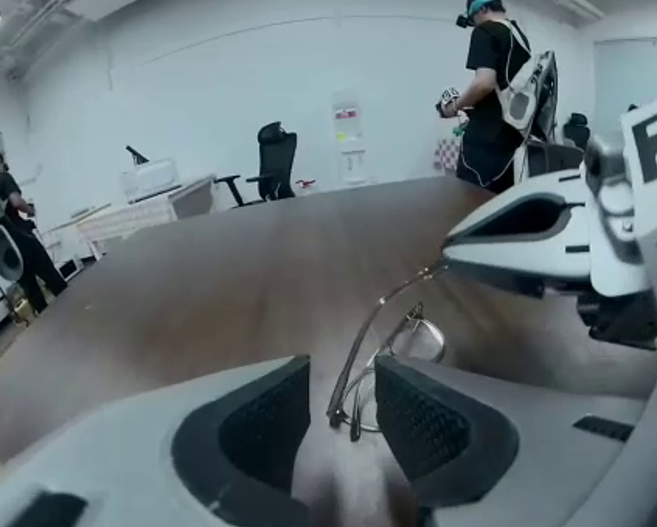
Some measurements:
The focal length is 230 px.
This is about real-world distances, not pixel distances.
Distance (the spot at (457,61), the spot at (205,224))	2.99 m
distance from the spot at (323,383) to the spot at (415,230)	0.33 m
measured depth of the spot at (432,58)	1.81 m
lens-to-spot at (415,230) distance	0.43 m
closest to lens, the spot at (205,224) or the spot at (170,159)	the spot at (205,224)
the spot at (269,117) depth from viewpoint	2.03 m
